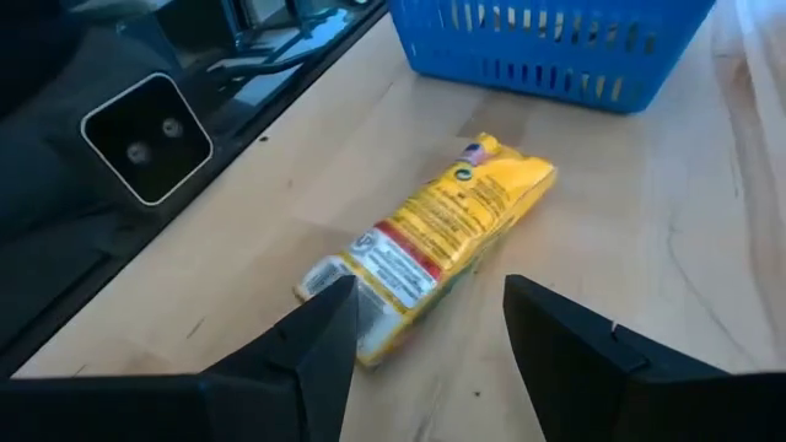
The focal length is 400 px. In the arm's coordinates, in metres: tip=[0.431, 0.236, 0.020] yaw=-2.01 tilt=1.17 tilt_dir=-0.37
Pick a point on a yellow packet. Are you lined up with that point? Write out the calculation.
Yellow packet: pixel (424, 240)
Going straight down, the gripper lands at: (447, 338)
Gap right in the picture ≈ -0.003 m
Gap up in the picture ≈ 0.021 m
Picture right, in the arm's axes = (cos(yaw), sin(yaw)) = (cos(-2.01), sin(-2.01)) = (-0.425, -0.905)
Picture up, in the arm's axes = (-sin(yaw), cos(yaw)) = (0.905, -0.425)
Move = gap right × picture right + gap up × picture up = -0.003 × (-0.425, -0.905) + 0.021 × (0.905, -0.425) = (0.020, -0.006) m
Target = tip + move = (0.431, 0.236) + (0.020, -0.006) = (0.451, 0.230) m
Distance to move = √(0.020² + (-0.006)²) = 0.021 m
Lined up (within 0.02 m)? 0.021 ≥ 0.02, so no
